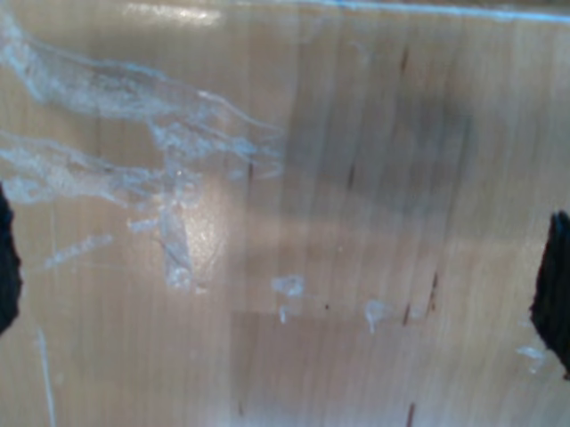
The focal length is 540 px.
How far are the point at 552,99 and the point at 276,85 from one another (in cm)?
4.1

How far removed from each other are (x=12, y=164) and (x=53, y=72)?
0.018 meters

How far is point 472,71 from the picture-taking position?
0.262 feet

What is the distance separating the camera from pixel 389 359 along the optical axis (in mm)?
103

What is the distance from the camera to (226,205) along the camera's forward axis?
92mm

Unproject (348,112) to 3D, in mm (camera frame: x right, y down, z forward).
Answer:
(9, -15, 84)

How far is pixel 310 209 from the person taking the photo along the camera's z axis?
0.091m

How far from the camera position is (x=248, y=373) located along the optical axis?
10.7 centimetres

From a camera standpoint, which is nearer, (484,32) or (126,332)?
(484,32)

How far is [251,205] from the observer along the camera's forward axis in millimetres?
92

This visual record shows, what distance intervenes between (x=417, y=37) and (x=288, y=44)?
19 mm

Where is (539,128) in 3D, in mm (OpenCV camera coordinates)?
(37, -13, 83)

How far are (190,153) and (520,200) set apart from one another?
0.054m

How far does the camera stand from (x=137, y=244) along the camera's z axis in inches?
3.82

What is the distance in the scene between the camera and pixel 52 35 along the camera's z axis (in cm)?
8.3

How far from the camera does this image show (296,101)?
0.084 m

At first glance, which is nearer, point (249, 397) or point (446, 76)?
point (446, 76)

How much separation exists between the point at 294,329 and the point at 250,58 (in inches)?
1.96

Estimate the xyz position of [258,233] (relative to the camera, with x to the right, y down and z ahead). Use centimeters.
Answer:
(-0.6, 0.4, 9.4)

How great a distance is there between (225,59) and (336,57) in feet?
0.054
